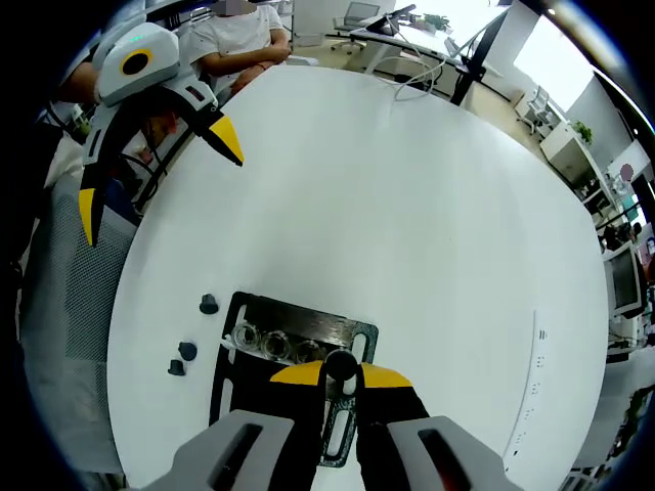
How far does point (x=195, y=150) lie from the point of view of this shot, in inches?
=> Looks like 9.6 in.
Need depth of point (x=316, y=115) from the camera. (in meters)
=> About 0.284 m from the camera.
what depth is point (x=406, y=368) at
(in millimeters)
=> The depth is 184 mm.
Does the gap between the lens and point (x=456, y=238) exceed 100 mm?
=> Yep.
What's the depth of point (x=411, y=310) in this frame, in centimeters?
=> Somewhere near 20.3 cm.
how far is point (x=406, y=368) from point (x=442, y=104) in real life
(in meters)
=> About 0.522 m.
